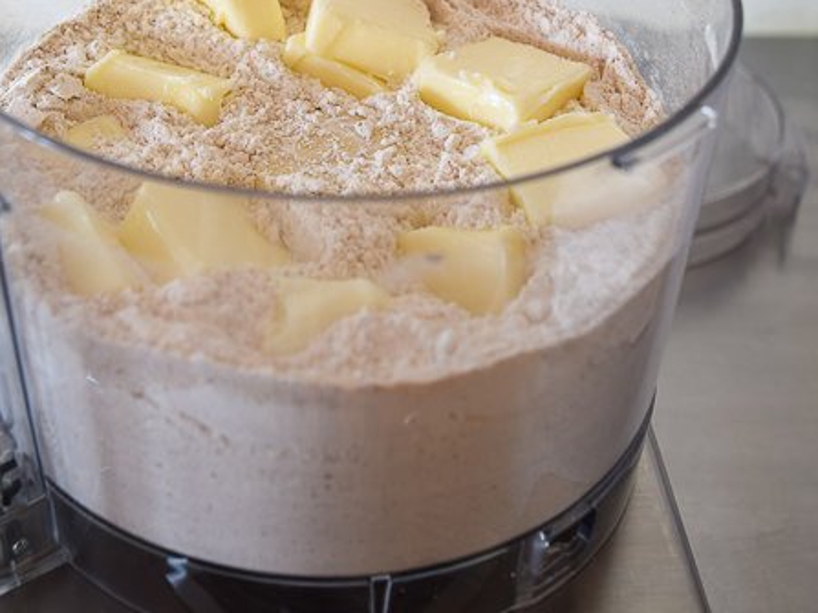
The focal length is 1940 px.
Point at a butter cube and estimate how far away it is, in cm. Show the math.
Pixel: (500, 83)
Endpoints: (416, 83), (584, 83)
Apparent size = 584 − 416 = 168 px
Actual size ≈ 5.2 cm
Distance = focal length × actual size ÷ apparent size = 1940 × 5.2 ÷ 168 = 60.0 cm
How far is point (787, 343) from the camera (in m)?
0.710
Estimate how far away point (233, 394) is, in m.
0.499
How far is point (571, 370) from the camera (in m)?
0.513
